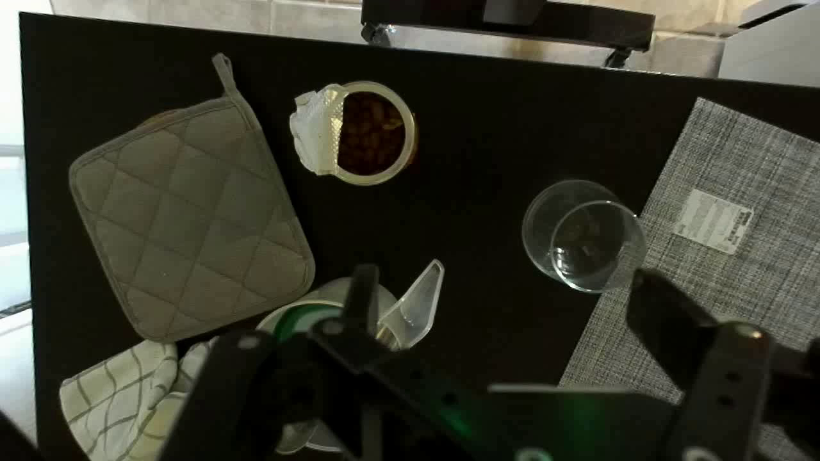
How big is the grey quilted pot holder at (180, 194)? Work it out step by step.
True size: about 21.3 cm
Edge pixels: (149, 120), (233, 321)
Size in the image = sqrt((233 - 149)^2 + (321 - 120)^2) = 218 px
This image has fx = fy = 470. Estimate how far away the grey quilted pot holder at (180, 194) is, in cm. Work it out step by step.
Distance = focal length * true size / size in the image = 470 * 21.3 / 218 = 45.9 cm
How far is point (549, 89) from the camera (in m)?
0.43
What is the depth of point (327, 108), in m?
0.38
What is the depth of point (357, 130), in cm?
41.0
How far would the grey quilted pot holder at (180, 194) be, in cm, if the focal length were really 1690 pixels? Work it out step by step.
Distance = focal length * true size / size in the image = 1690 * 21.3 / 218 = 165.1 cm
